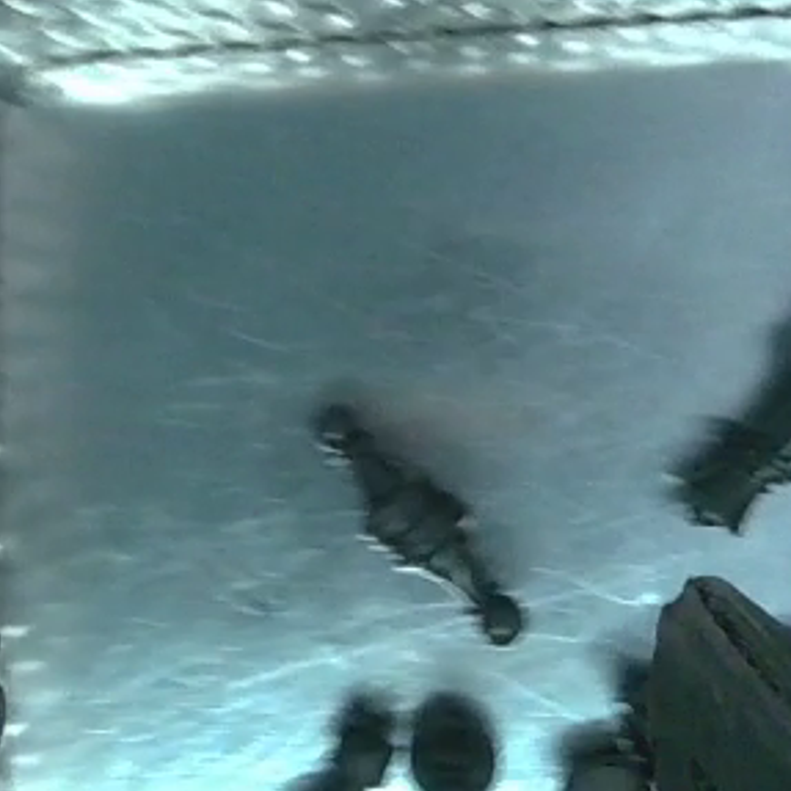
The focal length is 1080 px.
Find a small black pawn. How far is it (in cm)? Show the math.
Pixel: (450, 734)
Edge pixels: (412, 762), (494, 762)
Size in pixels = 494 − 412 = 82 px
Physical size ≈ 1.4 cm
Depth = focal length × physical size ÷ size in pixels = 1080 × 1.4 ÷ 82 = 18.4 cm
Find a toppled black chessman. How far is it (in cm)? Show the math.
Pixel: (414, 519)
Edge pixels: (316, 434), (522, 612)
Size in pixels = √((522 − 316)² + (612 − 434)²) = 272 px
Physical size ≈ 4.6 cm
Depth = focal length × physical size ÷ size in pixels = 1080 × 4.6 ÷ 272 = 18.3 cm
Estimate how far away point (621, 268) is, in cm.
18.5
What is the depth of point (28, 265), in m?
0.198
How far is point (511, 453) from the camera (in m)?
0.185
